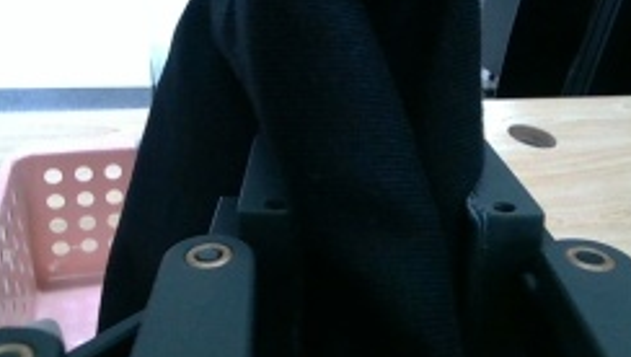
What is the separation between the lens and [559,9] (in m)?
1.596

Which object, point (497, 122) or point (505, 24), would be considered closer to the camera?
point (497, 122)

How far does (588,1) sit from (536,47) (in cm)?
19.1

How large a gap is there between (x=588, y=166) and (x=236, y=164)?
1.629ft

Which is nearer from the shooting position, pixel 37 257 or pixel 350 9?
pixel 350 9

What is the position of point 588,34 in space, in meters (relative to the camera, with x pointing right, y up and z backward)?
(0.815, 0.429, -1.638)

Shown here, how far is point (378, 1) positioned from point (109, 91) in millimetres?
1974

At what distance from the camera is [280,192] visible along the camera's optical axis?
0.272 feet

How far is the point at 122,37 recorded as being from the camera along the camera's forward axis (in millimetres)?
1839

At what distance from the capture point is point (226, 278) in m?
0.068

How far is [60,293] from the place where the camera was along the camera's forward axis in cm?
32.2

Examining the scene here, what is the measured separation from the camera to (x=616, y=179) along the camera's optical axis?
1.696 feet

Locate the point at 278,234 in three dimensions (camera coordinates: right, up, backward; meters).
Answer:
(-0.005, -0.008, -0.079)

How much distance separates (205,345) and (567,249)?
48 mm

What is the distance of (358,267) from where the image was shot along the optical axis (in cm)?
7.9

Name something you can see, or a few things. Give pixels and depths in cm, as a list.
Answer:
- black garment [358, 84]: 7.8 cm
- pink basket [47, 223]: 31.1 cm

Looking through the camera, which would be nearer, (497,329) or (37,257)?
(497,329)

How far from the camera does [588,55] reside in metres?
1.650
